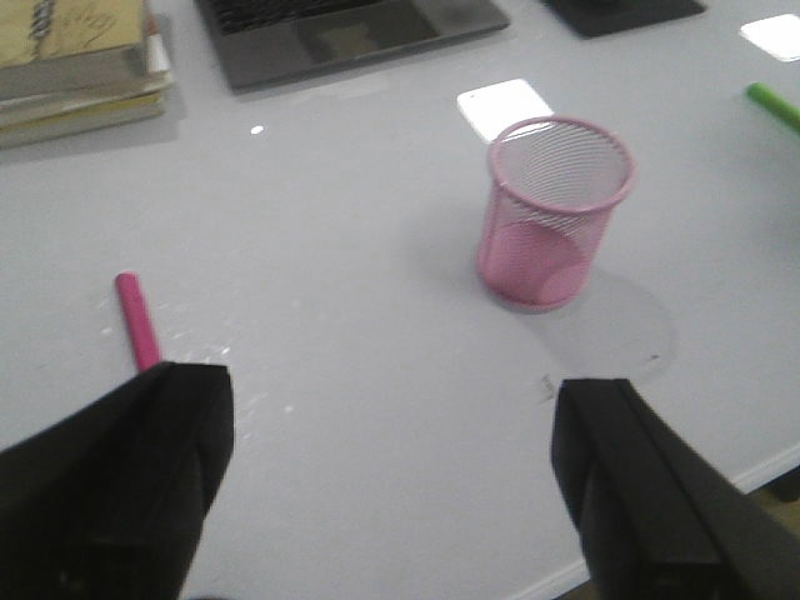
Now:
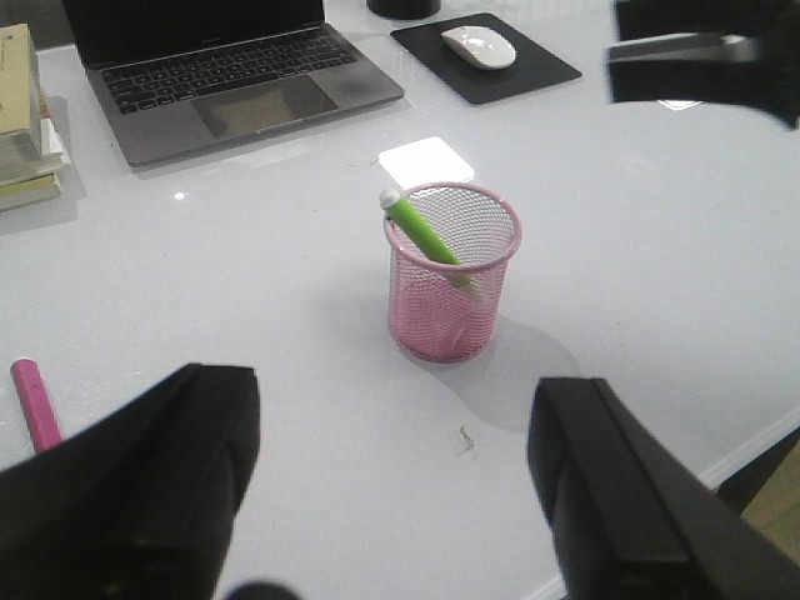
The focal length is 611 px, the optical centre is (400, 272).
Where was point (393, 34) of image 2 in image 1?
out of view
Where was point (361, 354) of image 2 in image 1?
[447, 292]
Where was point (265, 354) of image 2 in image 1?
[349, 285]
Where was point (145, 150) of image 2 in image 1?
[245, 73]
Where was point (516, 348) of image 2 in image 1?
[611, 300]
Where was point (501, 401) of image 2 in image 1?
[590, 354]
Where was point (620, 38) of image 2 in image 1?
out of view
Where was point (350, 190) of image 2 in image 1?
[446, 124]
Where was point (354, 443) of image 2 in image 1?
[434, 379]
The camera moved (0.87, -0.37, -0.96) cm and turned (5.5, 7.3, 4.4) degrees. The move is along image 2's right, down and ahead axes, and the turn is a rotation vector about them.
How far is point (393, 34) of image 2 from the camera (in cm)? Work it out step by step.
Same point in image 1: out of view, so can't triangulate
Estimated depth ~ 81.1 cm
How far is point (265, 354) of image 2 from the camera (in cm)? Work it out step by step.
Same point in image 1: (349, 285)
Lens distortion: small
With the camera's turn undone = (349, 285) rotated by (-5.5, -7.3, -4.4) degrees = (272, 352)
Parallax in x = 272 - 265 = 7 px, too small to triangulate
Estimated depth ~ 43.8 cm
